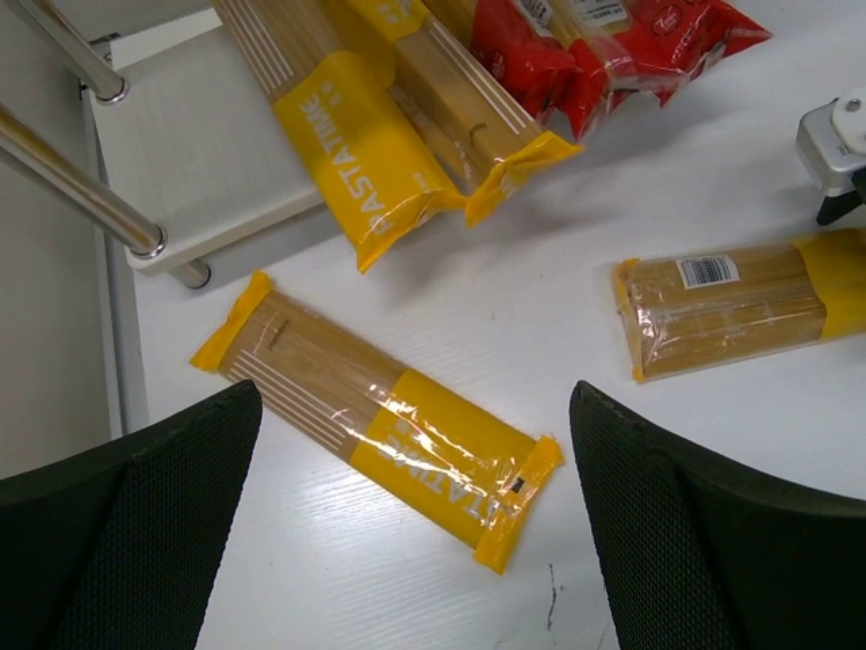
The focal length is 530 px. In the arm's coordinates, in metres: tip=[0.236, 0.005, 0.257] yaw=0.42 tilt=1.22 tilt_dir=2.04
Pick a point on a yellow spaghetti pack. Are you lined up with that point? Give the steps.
Yellow spaghetti pack: pixel (467, 470)
Spot straight below the gripper: (465, 464)
Gap right in the image ≈ 0.001 m
Gap up in the image ≈ -0.004 m
Image right, in the arm's axes = (cos(yaw), sin(yaw)) = (cos(0.42), sin(0.42)) = (0.913, 0.408)
Image up, in the arm's axes = (-sin(yaw), cos(yaw)) = (-0.408, 0.913)
Move = gap right × image right + gap up × image up = 0.001 × (0.913, 0.408) + (-0.004) × (-0.408, 0.913) = (0.003, -0.003) m
Target = tip + move = (0.236, 0.005) + (0.003, -0.003) = (0.239, 0.002) m
Distance to move = √(0.003² + (-0.003)²) = 0.004 m
Lined up (within 0.02 m)? 0.004 < 0.02, so yes
